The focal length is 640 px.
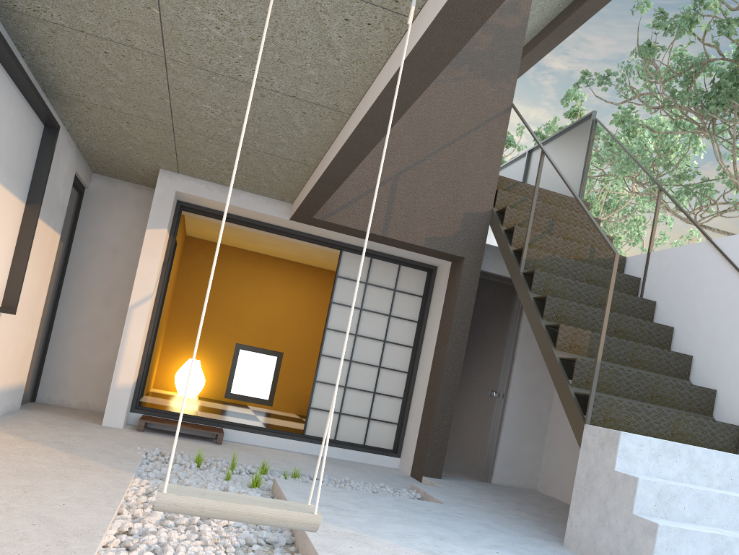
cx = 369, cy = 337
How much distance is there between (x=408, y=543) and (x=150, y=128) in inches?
127

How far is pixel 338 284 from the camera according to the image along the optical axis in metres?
6.22

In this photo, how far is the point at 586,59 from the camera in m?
18.6

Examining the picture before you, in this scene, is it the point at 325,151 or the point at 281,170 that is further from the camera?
the point at 281,170

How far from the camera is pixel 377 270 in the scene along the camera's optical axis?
20.8 feet

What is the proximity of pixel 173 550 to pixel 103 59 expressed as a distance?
8.41ft

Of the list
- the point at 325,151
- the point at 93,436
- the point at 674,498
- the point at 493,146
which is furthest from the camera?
the point at 493,146

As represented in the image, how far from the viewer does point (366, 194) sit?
18.0 feet

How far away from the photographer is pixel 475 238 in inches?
227

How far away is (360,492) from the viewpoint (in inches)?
165

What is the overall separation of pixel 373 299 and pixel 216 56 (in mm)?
3462

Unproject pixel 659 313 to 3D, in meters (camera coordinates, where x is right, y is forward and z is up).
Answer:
(2.31, 5.08, 0.20)

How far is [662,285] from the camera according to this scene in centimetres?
511

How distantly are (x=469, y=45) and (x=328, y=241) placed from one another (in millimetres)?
2188

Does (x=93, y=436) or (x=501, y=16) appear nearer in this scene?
(x=93, y=436)

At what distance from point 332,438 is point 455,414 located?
1.21m

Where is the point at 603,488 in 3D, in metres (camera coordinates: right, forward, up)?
(1.29, 3.52, -0.83)

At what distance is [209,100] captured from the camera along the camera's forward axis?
3656mm

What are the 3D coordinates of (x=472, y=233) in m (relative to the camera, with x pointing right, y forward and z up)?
(0.93, 5.75, 0.94)

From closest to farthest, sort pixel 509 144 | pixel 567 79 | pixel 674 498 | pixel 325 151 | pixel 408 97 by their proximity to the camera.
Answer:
pixel 408 97
pixel 674 498
pixel 325 151
pixel 509 144
pixel 567 79

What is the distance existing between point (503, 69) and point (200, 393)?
541 centimetres

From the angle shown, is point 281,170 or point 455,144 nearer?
point 281,170

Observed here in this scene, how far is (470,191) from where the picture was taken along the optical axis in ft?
18.9
